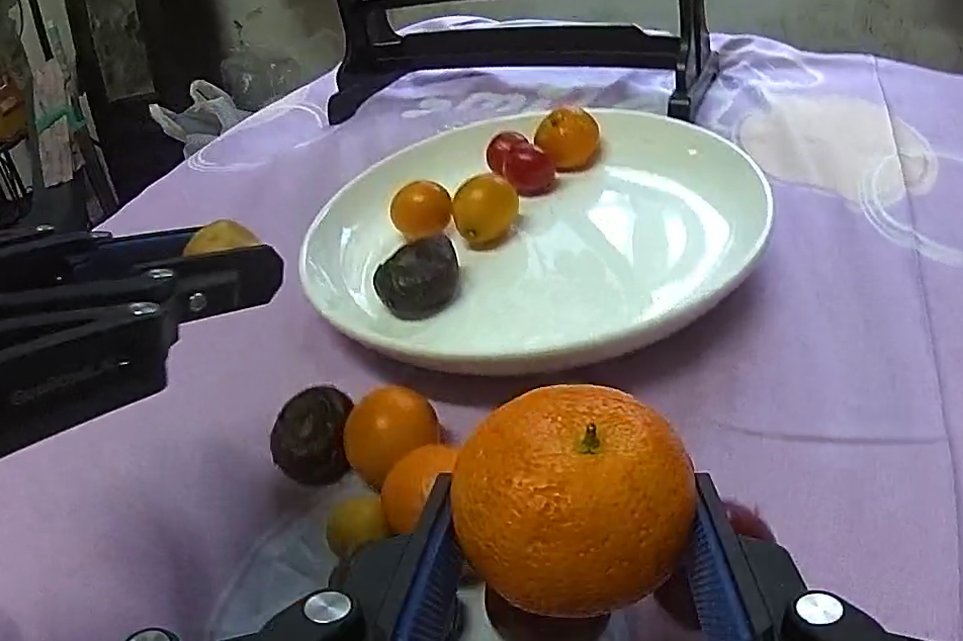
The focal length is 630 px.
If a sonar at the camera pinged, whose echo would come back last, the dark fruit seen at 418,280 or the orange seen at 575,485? the dark fruit
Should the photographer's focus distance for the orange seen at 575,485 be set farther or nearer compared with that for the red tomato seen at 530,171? nearer
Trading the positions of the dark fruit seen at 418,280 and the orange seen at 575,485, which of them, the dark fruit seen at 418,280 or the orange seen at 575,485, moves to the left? the orange
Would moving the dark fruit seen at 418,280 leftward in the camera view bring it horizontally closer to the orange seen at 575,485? no
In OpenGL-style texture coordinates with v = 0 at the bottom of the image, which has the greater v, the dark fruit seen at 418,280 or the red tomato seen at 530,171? the red tomato
